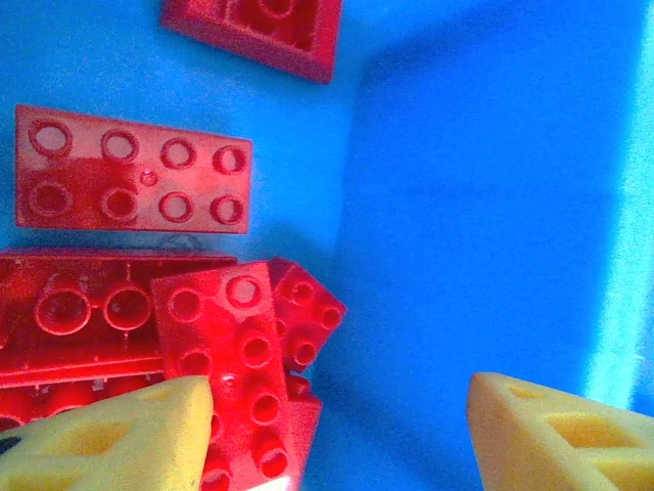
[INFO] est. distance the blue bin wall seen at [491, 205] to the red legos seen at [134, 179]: 0.10 metres
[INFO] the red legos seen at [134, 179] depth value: 0.12 metres
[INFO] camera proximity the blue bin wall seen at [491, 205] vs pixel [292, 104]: the blue bin wall seen at [491, 205]
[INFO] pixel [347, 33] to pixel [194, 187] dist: 0.10 metres
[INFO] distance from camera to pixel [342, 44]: 0.17 metres
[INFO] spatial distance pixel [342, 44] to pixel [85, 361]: 0.15 metres
